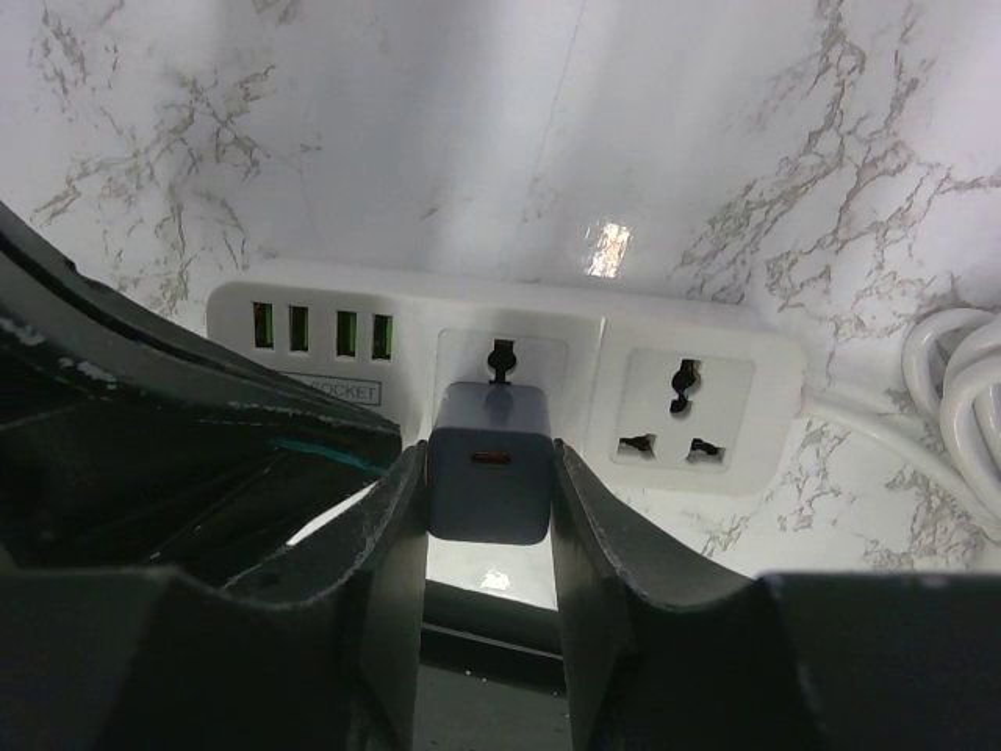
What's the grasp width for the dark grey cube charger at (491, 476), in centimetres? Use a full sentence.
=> To grasp the dark grey cube charger at (491, 476), the gripper must open about 2.7 centimetres.
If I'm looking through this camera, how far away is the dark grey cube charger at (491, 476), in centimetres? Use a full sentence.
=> The distance from the camera to the dark grey cube charger at (491, 476) is 13.5 centimetres.
